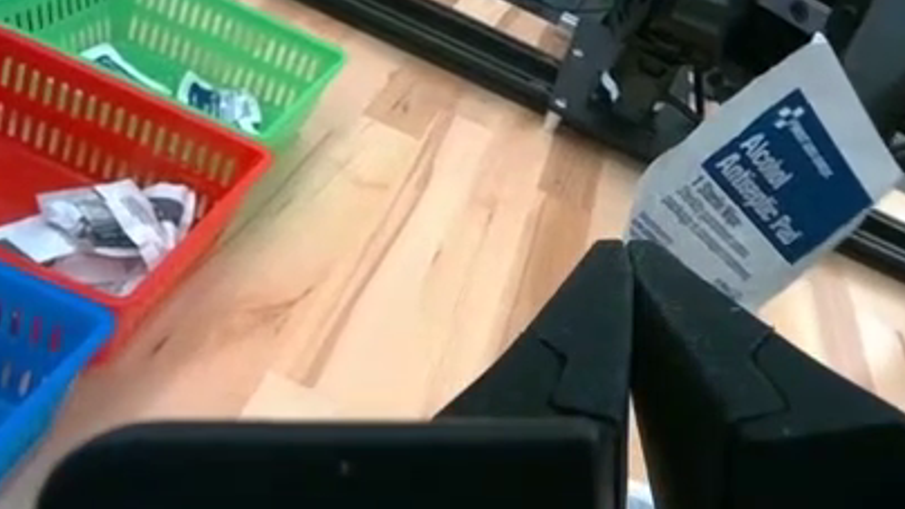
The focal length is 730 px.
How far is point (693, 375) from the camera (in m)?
0.070
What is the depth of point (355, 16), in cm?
59.2
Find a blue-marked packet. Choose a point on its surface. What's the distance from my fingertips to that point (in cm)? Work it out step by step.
Where the fingertips would meet: pixel (629, 279), depth ≈ 11.0 cm
Blue-marked packet: pixel (764, 189), depth ≈ 13.8 cm
Forward = object depth - fingertip depth = 13.8 - 11.0 = 2.8 cm
Right of the fingertips ≈ 2.8 cm
Down from the fingertips ≈ -1.2 cm
Straight-line distance = √(forward² + right² + down²) = √(2.8² + 2.8² + (-1.2)²) = 4.1 cm
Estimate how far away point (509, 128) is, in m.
0.568
